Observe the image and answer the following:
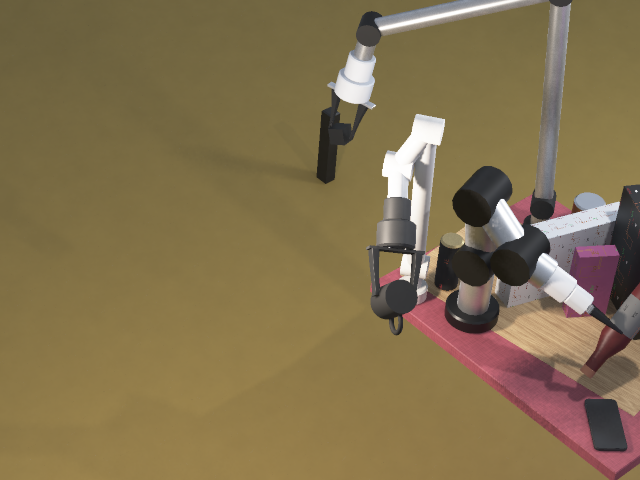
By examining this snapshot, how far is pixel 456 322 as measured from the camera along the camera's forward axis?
3450 mm

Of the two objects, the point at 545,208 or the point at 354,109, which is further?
the point at 354,109

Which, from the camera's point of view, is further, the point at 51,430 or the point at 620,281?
the point at 51,430

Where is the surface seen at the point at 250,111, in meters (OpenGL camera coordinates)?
(-0.225, 0.415, -5.123)

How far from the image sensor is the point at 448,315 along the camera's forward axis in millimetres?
3465

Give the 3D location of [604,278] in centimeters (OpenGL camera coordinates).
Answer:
(62.0, -8.4, -345.5)

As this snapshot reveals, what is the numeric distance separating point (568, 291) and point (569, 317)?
10.83 inches

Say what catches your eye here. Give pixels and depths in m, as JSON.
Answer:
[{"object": "phone", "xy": [605, 425], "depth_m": 3.259}, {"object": "bottle", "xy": [614, 338], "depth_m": 3.262}]

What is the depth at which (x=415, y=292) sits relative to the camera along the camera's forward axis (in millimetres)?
3115

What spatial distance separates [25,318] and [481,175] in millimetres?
1577

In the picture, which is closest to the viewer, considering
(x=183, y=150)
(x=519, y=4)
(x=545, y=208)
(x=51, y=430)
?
(x=519, y=4)

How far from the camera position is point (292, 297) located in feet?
14.60

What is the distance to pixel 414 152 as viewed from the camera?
10.332 ft

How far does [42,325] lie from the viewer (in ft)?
14.11

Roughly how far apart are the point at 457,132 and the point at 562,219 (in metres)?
1.64

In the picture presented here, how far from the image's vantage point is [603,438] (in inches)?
127.19

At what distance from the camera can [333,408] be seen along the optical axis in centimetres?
413.0

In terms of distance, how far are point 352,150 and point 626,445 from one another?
197.9 centimetres
